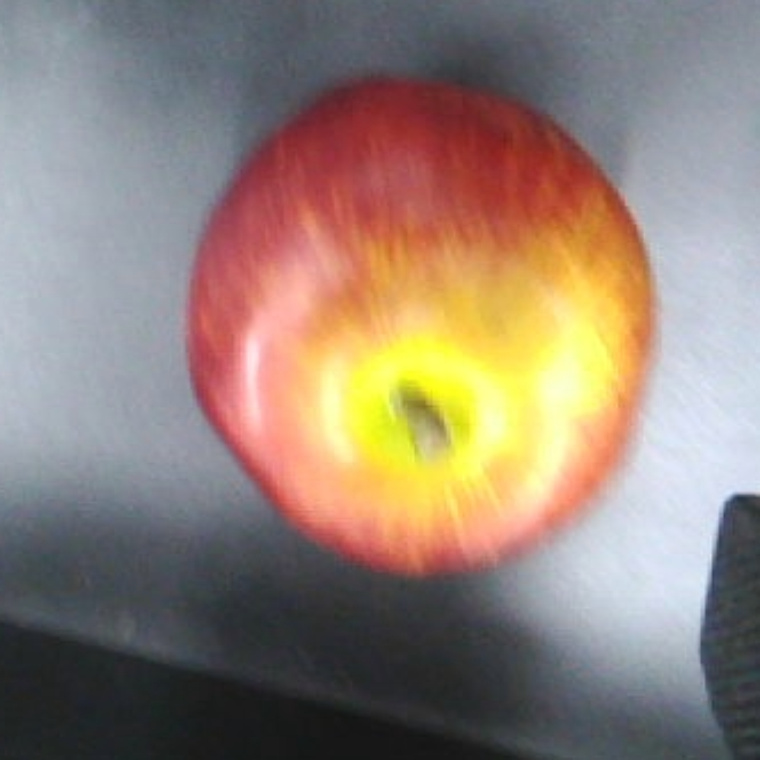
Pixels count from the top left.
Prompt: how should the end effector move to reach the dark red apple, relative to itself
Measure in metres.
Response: right by 0.010, up by 0.016 and forward by 0.033

